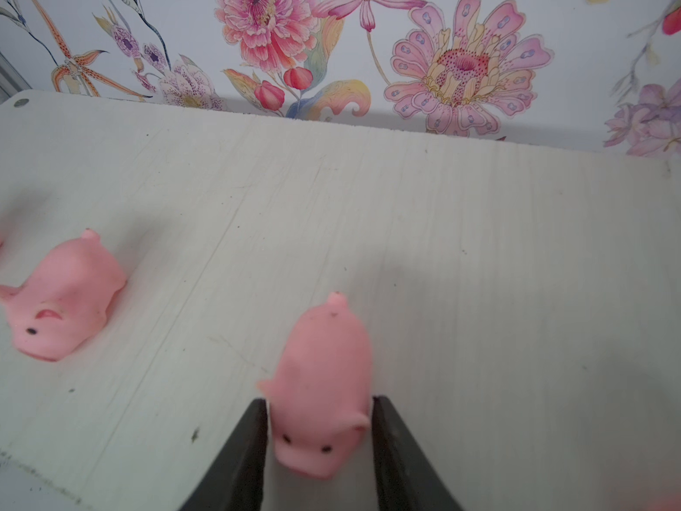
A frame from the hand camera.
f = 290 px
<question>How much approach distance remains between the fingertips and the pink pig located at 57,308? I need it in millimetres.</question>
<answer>22</answer>
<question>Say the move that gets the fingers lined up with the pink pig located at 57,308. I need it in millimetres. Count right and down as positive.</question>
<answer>-96, -23</answer>
